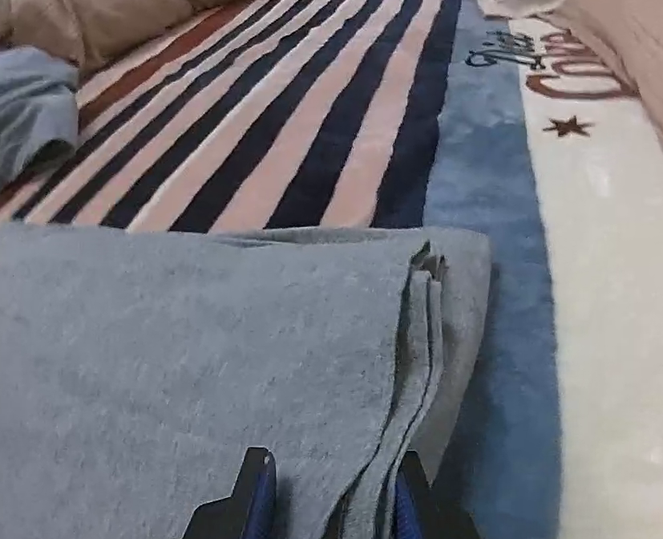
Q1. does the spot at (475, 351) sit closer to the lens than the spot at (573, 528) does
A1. no

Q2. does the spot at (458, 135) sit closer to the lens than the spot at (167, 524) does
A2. no

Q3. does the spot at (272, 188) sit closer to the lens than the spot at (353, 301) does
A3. no

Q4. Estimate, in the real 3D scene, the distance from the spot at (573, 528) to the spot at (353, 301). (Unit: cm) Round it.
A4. 11 cm

